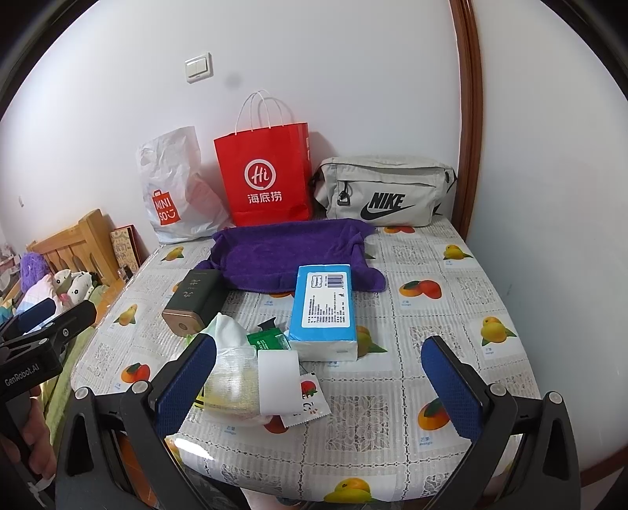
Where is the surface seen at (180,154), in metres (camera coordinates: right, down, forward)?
(-0.350, -0.283, 0.491)

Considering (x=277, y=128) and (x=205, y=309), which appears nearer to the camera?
(x=205, y=309)

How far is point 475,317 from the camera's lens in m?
0.359

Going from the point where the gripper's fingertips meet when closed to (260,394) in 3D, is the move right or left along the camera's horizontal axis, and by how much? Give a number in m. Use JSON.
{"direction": "left", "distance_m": 0.067}

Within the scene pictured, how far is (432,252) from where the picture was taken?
20.65 inches

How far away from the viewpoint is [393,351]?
1.091 feet

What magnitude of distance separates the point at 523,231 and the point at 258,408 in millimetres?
660

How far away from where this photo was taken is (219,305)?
417 millimetres

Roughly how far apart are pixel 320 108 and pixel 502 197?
56.5cm

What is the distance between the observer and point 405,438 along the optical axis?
227 millimetres

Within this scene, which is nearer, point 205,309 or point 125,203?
point 205,309

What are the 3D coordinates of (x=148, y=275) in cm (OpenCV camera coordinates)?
(-45.8, 2.2, 53.5)

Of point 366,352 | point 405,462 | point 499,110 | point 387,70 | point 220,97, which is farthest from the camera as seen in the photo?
point 220,97

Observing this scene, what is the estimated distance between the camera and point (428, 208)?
0.591 m

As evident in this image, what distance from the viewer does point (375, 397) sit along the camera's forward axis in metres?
0.279

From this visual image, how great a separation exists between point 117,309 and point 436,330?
2.249 feet

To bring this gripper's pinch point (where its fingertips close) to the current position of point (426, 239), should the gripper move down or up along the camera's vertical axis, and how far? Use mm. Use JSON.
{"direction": "up", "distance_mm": 104}

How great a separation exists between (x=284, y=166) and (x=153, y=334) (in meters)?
0.484

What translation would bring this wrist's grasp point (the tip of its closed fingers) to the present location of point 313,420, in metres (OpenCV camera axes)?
(-0.009, 0.157, 0.132)

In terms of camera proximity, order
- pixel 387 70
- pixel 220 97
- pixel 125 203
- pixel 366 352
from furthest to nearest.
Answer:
pixel 125 203
pixel 220 97
pixel 387 70
pixel 366 352

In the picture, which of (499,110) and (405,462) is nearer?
(405,462)

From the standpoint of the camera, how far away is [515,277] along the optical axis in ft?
1.558

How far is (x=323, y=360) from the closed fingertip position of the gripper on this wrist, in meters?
0.222

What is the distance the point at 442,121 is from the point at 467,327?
1.969ft

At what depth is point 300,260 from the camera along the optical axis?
0.523 meters

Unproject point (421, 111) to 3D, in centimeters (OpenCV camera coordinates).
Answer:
(30.1, -45.7, 55.8)

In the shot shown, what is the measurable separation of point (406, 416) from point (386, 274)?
284mm
